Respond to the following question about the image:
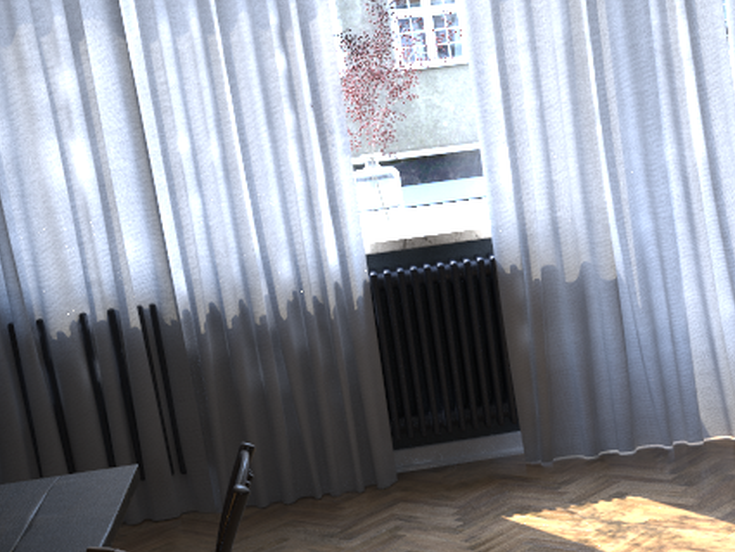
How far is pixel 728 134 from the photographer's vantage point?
5.20 metres

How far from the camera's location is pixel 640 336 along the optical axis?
5.27 m

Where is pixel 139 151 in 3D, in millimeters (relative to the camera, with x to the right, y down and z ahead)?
(-728, -394, 5184)

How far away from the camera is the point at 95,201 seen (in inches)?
207

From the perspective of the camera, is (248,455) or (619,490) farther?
(619,490)

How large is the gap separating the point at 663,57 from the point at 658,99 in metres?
0.14

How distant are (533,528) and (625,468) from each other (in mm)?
628

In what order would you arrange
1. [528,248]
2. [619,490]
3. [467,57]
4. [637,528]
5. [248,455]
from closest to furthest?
[248,455] → [637,528] → [619,490] → [528,248] → [467,57]

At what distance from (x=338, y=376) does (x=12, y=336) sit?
107 cm

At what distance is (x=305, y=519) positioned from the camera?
5.12m

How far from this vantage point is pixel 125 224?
526 centimetres

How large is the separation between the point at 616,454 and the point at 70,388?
73.8 inches

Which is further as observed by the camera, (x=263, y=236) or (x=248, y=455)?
(x=263, y=236)

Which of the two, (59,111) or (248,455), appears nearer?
(248,455)

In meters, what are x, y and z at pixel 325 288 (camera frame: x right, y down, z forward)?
(-0.14, 0.04, 5.22)

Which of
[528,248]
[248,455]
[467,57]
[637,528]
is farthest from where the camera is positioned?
[467,57]

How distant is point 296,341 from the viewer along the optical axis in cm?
529

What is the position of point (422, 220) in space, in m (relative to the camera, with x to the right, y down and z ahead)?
(0.20, -0.20, 5.63)

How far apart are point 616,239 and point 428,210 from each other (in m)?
0.73

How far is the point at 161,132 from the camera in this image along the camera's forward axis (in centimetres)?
515

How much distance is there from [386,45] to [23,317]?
1489 millimetres

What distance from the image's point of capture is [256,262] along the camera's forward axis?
17.1 feet

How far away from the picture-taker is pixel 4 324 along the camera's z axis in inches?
208
